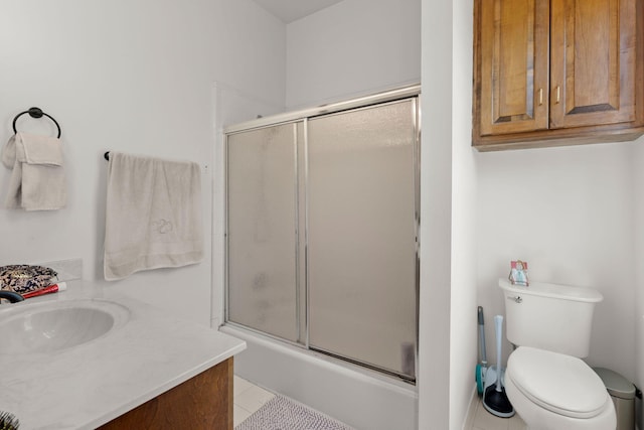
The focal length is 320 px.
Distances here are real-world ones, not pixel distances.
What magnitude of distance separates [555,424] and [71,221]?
2.18 meters

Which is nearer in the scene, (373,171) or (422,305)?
(422,305)

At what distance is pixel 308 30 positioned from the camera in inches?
105

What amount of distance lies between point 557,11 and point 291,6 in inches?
71.5

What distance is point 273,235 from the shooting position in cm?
204

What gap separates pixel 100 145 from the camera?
5.29 feet

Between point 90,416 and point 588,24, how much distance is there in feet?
7.14

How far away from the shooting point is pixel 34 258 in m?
1.38

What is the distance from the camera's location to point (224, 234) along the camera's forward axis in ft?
7.35

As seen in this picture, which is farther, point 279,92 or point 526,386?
point 279,92

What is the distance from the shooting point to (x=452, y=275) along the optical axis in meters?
1.26

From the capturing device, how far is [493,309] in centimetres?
201

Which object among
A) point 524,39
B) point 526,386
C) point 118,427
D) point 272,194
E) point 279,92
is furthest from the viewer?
point 279,92

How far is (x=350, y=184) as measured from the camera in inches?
66.8

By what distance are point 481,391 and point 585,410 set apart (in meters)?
0.76

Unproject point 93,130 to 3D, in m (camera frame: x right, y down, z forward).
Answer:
(-1.12, -0.41, 1.58)

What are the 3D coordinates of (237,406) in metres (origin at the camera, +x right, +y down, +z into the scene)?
(-0.47, 1.06, 1.80)

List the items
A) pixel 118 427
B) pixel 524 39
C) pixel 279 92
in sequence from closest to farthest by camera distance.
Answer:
pixel 118 427 → pixel 524 39 → pixel 279 92

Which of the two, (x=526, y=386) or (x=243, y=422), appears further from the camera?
(x=243, y=422)

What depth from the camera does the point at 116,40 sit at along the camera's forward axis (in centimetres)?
166

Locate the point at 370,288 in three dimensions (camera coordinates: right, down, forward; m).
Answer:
(0.25, 0.37, 1.65)

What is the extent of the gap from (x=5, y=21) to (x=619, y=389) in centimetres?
314

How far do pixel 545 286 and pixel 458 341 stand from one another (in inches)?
29.3
